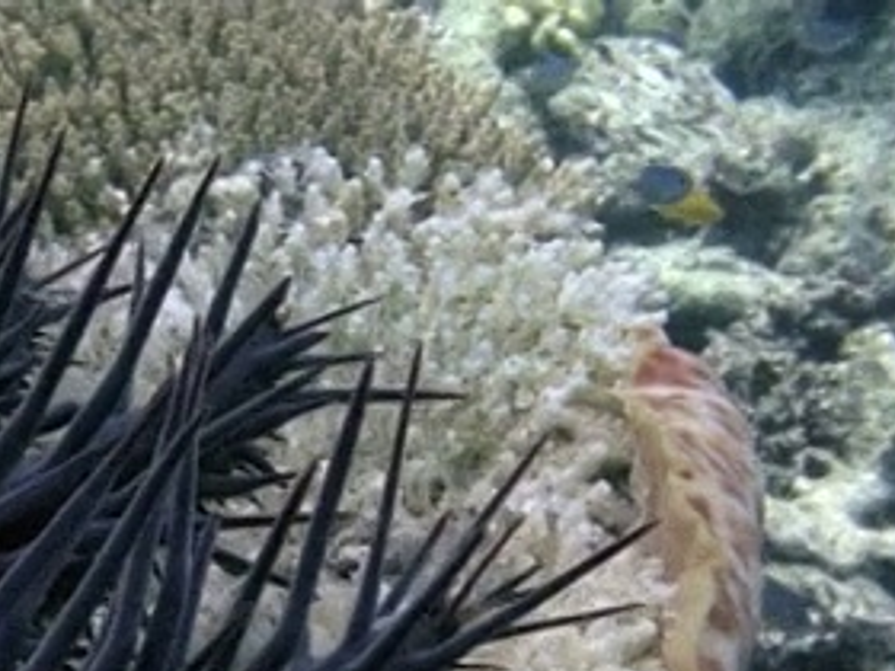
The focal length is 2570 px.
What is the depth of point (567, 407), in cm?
103.5
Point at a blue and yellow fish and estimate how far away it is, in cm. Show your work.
Pixel: (676, 196)
Endpoints: (637, 177), (717, 218)
Size in pixels = √((717 − 637)² + (218 − 177)²) = 90 px
Real size ≈ 5.0 cm
Depth = focal length × real size ÷ size in pixels = 2570 × 5.0 ÷ 90 = 142.8 cm
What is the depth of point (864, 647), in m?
1.083
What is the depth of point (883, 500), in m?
1.163
